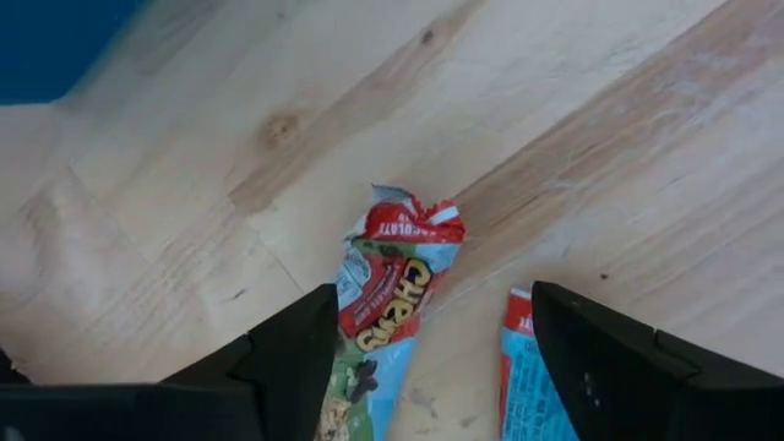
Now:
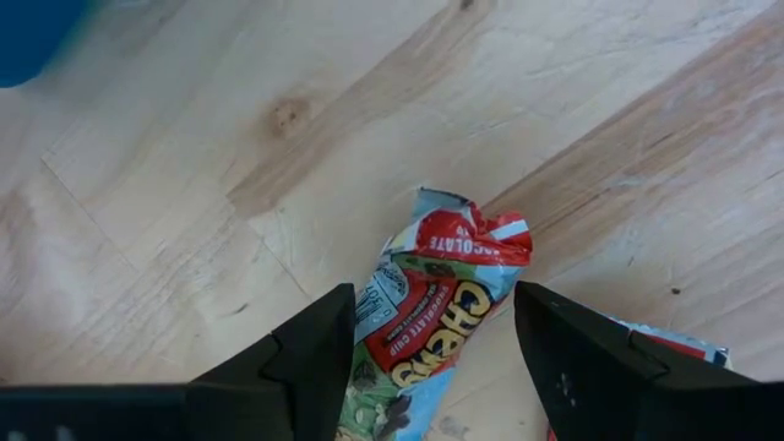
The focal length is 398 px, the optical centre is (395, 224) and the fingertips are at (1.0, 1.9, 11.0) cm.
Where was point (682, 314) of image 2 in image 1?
[612, 296]
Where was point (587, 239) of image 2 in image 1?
[530, 232]
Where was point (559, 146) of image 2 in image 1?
[504, 154]
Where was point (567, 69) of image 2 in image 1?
[510, 92]
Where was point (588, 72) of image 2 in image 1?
[527, 95]
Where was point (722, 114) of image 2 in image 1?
[633, 129]
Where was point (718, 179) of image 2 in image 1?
[633, 183]
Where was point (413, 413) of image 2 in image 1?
[380, 377]
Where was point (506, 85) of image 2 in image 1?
[461, 104]
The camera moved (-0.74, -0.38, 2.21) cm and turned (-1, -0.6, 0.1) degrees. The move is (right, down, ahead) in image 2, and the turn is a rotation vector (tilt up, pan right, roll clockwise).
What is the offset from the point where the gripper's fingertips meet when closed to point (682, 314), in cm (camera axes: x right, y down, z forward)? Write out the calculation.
Same point in image 1: (612, 296)
Lens distortion: small
Without the rotation = (612, 296) rotated by (1, 0.6, -0.1) degrees = (617, 289)
Shift in x = 617 - 682 = -65 px
Pixels from centre = 617 - 395 = 222 px
Depth = (focal length * move right - pixels from centre * move ahead) / shift = (398 * (-0.74) - 222 * 2.21) / (-65) = (-294.52 - 490.62) / (-65) = -785.14 / (-65) = 12.1 cm
Right of the camera ~ 8.9 cm
Down from the camera ~ 2.8 cm
Offset = (right, down, depth) - fingertips = (8.9, 2.8, 12.1) - (1.0, 1.9, 11.0) = (7.9, 0.9, 1.1) cm
Between the fingers? no
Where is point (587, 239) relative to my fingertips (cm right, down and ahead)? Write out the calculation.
Same point in image 1: (530, 232)
Lens distortion: small
Without the rotation = (530, 232) rotated by (1, 0.6, -0.1) degrees = (535, 225)
Shift in x = 535 - 587 = -52 px
Pixels from centre = 535 - 395 = 140 px
Depth = (focal length * move right - pixels from centre * move ahead) / shift = (398 * (-0.74) - 140 * 2.21) / (-52) = (-294.52 - 309.4) / (-52) = -603.92 / (-52) = 11.6 cm
Right of the camera = (x - centre x) * depth / focal length = (587 - 395) * 11.6 / 398 = 5.6 cm
Down from the camera = (y - centre y) * depth / focal length = (239 - 224) * 11.6 / 398 = 0.4 cm
Offset = (right, down, depth) - fingertips = (5.6, 0.4, 11.6) - (1.0, 1.9, 11.0) = (4.6, -1.5, 0.6) cm
Between the fingers? maybe
